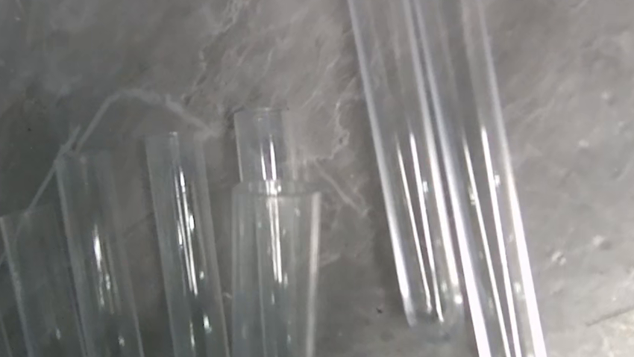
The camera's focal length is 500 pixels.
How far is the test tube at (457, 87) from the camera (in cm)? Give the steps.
Physical size ≈ 1.6 cm
Opposite edges: (429, 93), (496, 81)
Size in the image = √((496 − 429)² + (93 − 81)²) = 68 px
Distance = focal length × physical size / size in the image = 500 × 1.6 / 68 = 11.8 cm
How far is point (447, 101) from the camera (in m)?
0.13
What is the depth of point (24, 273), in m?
0.16
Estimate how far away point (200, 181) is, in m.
0.14
